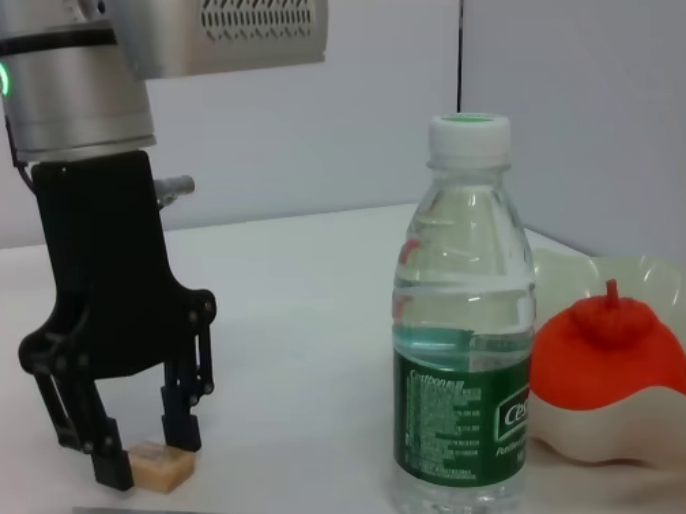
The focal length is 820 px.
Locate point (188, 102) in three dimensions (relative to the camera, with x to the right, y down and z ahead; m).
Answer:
(-0.147, -0.148, 0.807)

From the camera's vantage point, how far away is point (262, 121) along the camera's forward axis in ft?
2.740

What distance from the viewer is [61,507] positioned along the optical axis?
1.260 feet

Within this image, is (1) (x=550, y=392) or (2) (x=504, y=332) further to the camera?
(1) (x=550, y=392)

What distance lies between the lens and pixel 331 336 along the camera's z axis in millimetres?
568

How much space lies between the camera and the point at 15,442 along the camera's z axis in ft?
1.446

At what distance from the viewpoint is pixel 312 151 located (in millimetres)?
863

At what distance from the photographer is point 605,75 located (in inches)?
27.00

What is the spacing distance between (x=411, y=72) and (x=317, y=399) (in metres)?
0.490

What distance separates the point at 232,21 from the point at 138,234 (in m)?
0.100

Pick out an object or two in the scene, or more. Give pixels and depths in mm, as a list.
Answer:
- tan eraser [162, 468]: 391 mm

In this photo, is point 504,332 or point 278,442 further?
point 278,442

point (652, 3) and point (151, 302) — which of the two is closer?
point (151, 302)

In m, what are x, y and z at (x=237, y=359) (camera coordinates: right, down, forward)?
(-0.068, 0.066, 0.534)

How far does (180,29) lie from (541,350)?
0.243 m

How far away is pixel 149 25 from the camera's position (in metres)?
0.281

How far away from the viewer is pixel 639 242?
0.675 metres

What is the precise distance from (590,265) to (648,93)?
18.8cm
